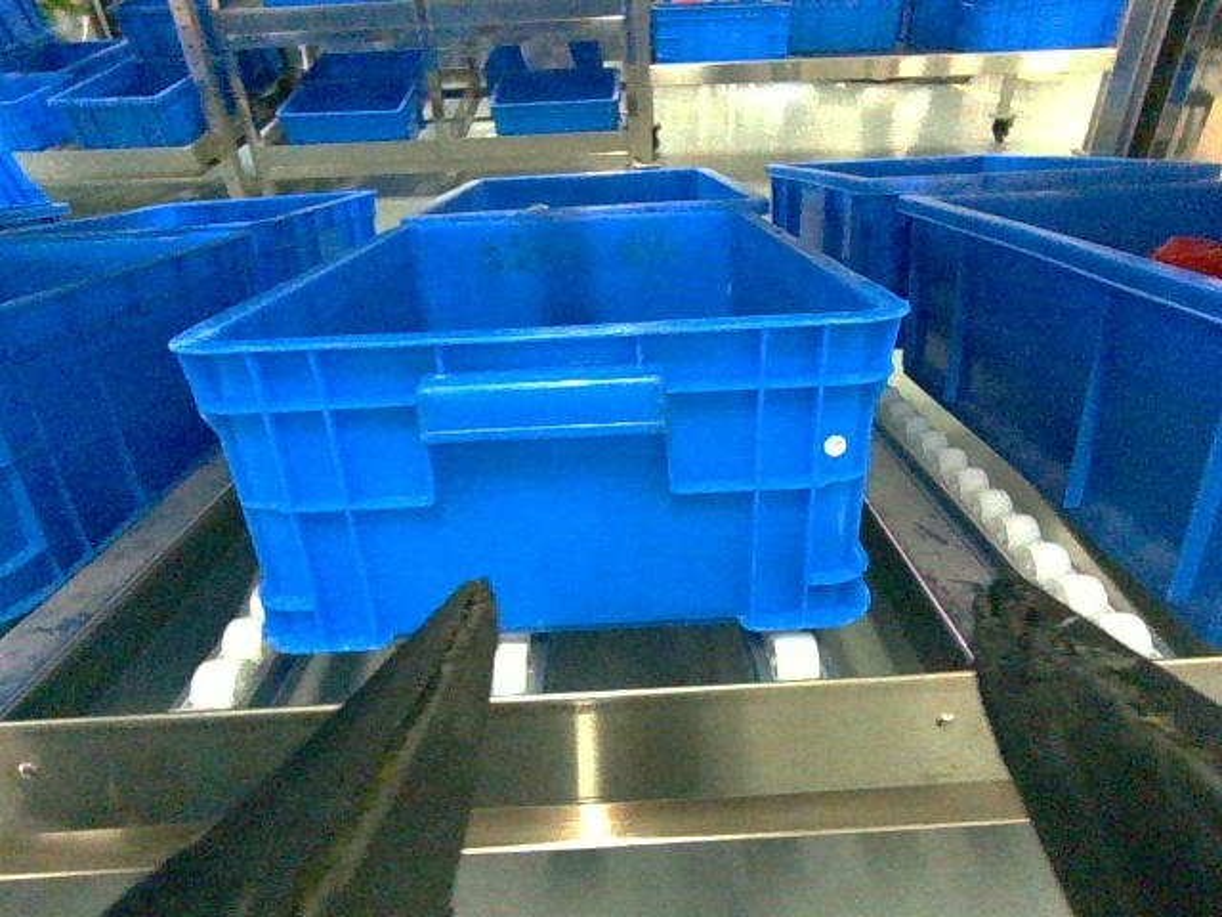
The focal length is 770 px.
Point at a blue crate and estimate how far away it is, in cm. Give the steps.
Pixel: (621, 400)
Opposite edges: (222, 439), (871, 410)
Size in pixels = √((871 − 222)² + (439 − 410)²) = 650 px
Real size ≈ 29.0 cm
Depth = focal length × real size / size in pixels = 770 × 29.0 / 650 = 34.4 cm
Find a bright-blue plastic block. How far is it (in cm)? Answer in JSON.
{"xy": [646, 186], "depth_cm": 111.5}
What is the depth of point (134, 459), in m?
0.533
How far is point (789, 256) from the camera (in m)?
0.507
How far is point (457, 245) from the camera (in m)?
0.709
